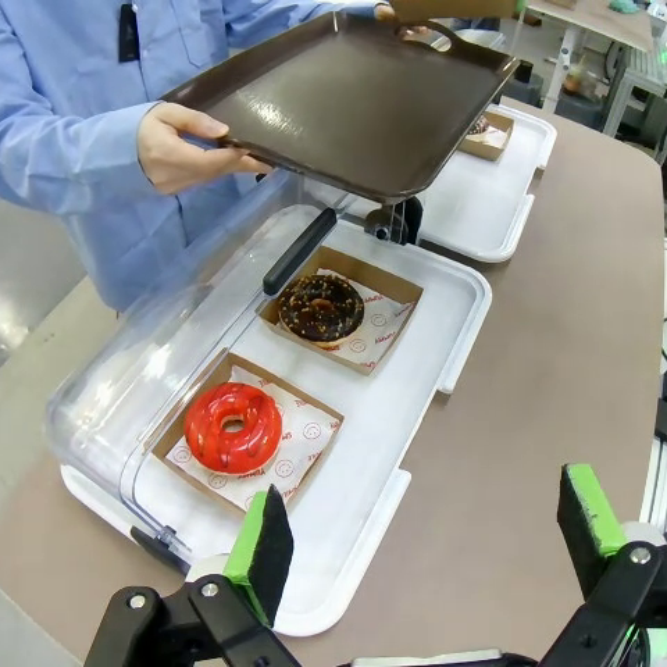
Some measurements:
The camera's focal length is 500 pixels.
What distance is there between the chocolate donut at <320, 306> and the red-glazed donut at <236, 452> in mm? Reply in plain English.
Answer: ~191 millimeters
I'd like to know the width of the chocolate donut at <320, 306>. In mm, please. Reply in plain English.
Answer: Close to 91 millimeters.
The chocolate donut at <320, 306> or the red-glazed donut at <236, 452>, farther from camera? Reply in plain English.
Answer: The chocolate donut is further.
